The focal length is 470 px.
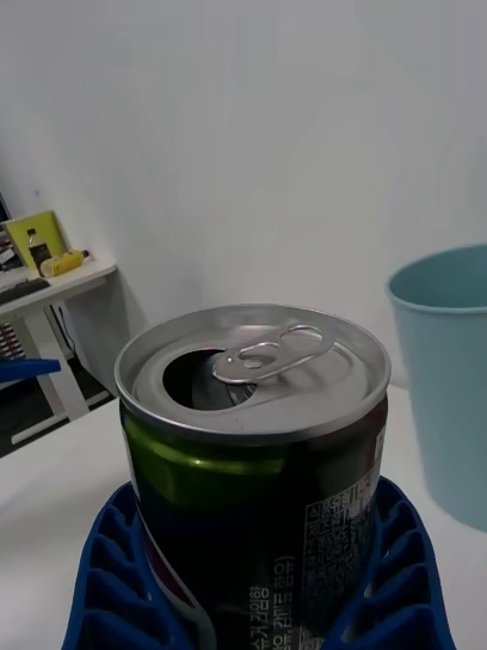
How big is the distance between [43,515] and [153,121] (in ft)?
2.512

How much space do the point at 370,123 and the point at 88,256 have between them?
59.90 inches

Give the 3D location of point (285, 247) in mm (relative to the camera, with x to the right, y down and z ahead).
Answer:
(70, -128, 779)

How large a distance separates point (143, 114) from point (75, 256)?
904 millimetres

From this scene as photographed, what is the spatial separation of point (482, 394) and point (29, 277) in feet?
6.488

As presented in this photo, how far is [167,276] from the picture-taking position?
1267 mm

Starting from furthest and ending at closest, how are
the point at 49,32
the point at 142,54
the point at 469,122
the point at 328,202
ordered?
the point at 49,32
the point at 142,54
the point at 328,202
the point at 469,122

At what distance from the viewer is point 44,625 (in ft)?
1.488

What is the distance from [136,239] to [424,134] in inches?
39.30

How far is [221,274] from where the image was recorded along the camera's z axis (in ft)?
3.311

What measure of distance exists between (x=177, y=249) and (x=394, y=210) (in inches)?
26.41

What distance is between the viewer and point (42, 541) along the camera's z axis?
22.40 inches

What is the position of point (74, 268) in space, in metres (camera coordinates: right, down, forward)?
(-0.635, -0.213, 1.778)

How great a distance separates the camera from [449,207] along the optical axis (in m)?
0.501

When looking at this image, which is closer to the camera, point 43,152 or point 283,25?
point 283,25

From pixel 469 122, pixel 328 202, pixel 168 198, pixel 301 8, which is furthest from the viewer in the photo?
pixel 168 198

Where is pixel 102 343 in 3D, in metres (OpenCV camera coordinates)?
(-0.711, 0.093, 2.378)

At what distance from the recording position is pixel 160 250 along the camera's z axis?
1.231m

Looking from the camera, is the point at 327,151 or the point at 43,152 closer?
the point at 327,151

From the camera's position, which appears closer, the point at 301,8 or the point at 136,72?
the point at 301,8

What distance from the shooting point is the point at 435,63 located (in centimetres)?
44.9

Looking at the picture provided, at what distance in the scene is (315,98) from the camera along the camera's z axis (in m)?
0.591

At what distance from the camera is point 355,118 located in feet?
1.822
